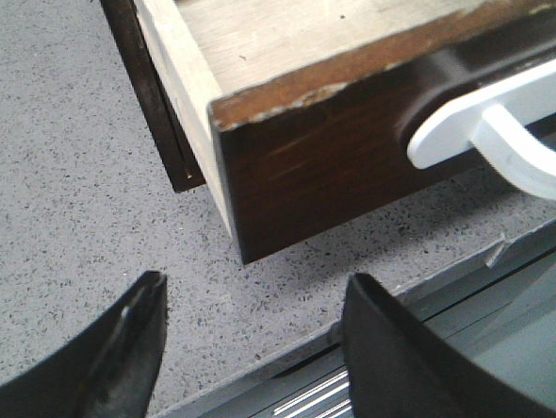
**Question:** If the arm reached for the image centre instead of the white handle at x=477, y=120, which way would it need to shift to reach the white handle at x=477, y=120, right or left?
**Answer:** right

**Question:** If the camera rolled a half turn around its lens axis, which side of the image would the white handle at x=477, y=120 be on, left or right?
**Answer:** left

